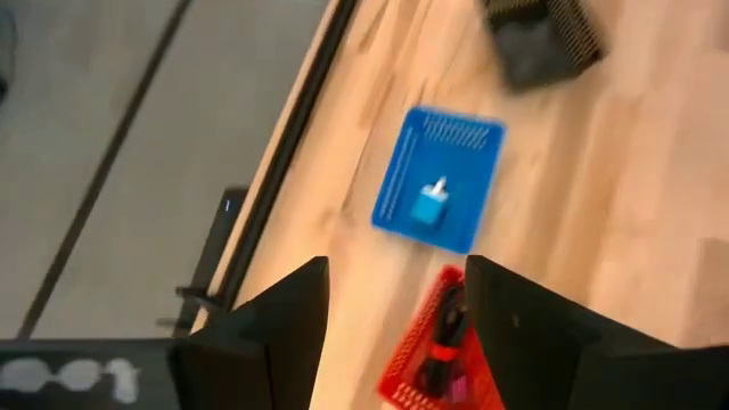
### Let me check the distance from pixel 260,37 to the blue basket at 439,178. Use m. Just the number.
1.556

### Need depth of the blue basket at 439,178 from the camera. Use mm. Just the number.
469

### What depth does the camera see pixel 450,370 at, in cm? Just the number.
39.2

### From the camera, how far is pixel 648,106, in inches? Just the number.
17.2

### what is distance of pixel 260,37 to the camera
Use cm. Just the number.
169.6

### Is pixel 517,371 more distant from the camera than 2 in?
Yes.

